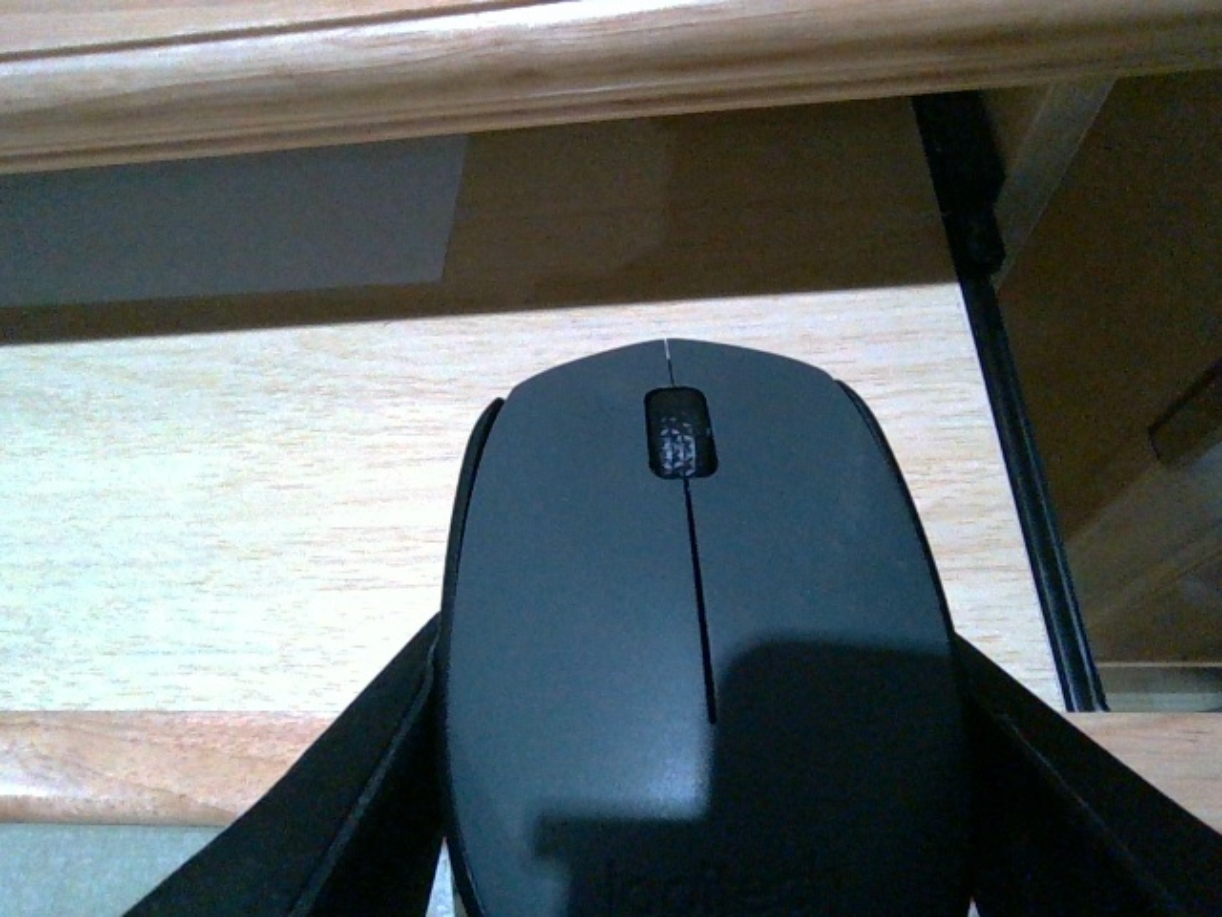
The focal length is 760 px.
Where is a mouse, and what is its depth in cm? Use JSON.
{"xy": [701, 705], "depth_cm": 7.6}
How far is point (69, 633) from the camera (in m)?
0.174
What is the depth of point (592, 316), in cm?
19.9
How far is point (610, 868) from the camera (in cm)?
7.0
